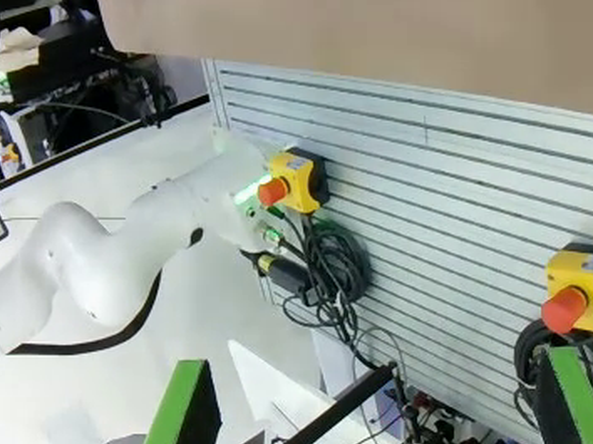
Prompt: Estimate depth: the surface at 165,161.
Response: 142.9 centimeters

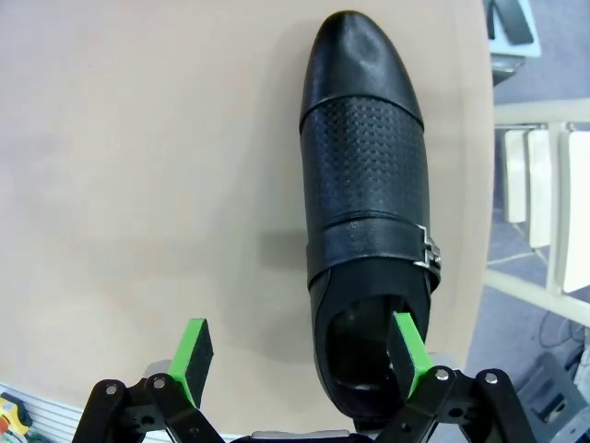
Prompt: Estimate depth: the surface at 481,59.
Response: 21.3 centimeters

